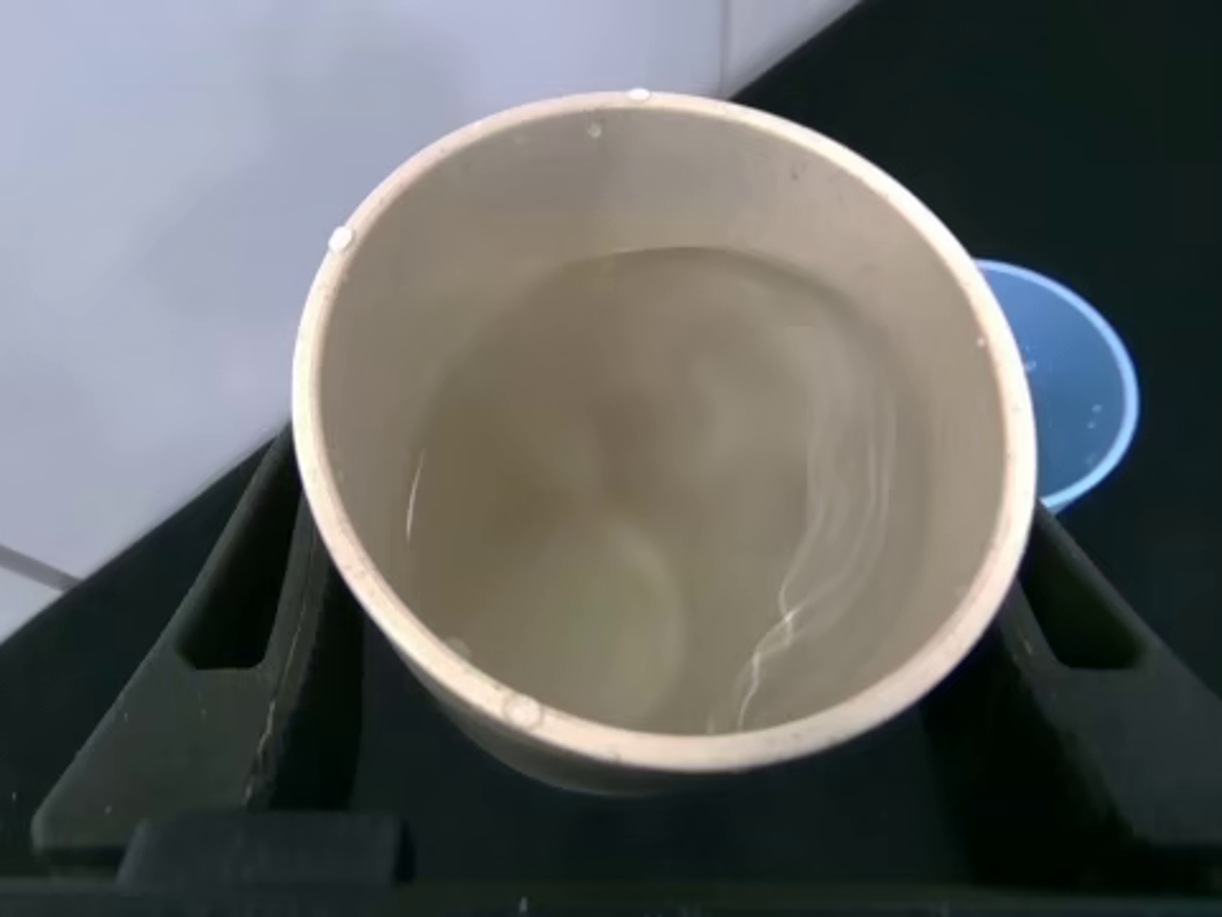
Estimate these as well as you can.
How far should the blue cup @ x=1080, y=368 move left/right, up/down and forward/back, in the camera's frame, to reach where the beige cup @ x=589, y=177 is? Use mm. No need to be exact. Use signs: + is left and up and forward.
140, 12, -118
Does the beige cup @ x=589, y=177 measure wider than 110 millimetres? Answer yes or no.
no
